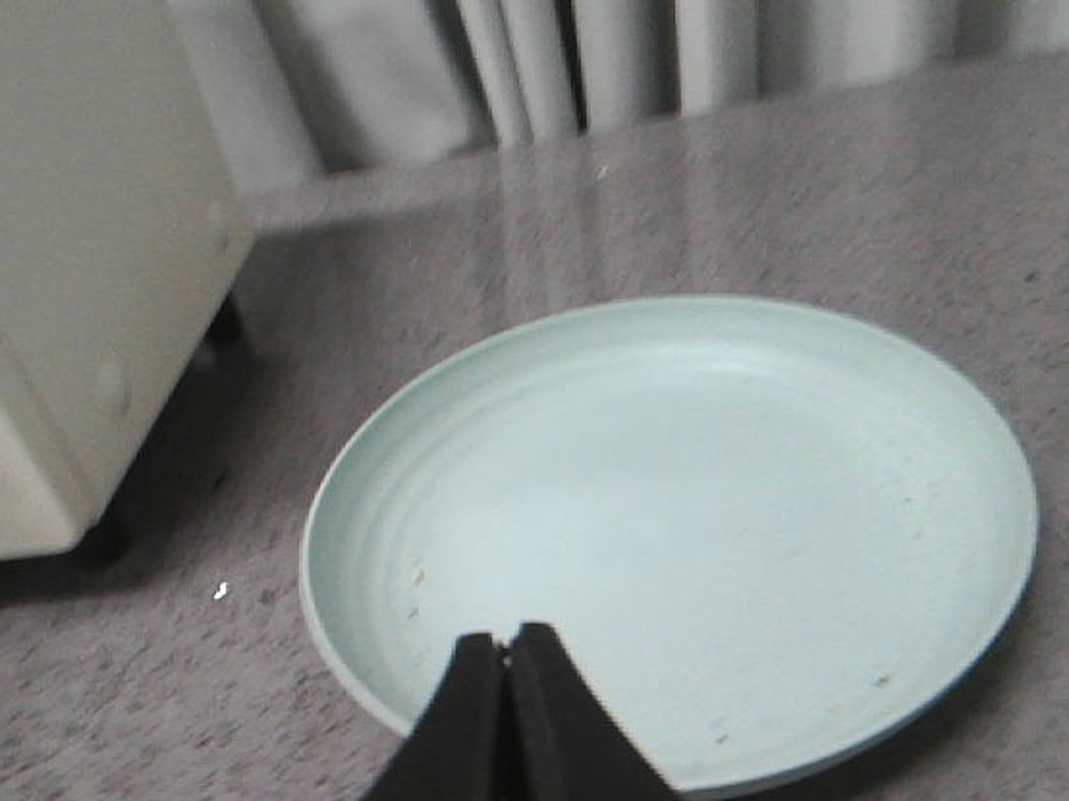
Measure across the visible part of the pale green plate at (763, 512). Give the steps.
Real size ~ 19.9 cm
Opposite edges: (336, 460), (1009, 608)
Size in the image = sqrt((1009 - 336)**2 + (608 - 460)**2) = 689 px
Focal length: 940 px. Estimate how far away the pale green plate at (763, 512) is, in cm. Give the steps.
Distance from the camera = focal length * real size / size in the image = 940 * 19.9 / 689 = 27.1 cm
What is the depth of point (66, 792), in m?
0.259
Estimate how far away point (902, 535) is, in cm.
27.4
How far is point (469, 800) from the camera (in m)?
0.076
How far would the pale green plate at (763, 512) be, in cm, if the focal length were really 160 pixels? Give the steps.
Distance from the camera = focal length * real size / size in the image = 160 * 19.9 / 689 = 4.6 cm
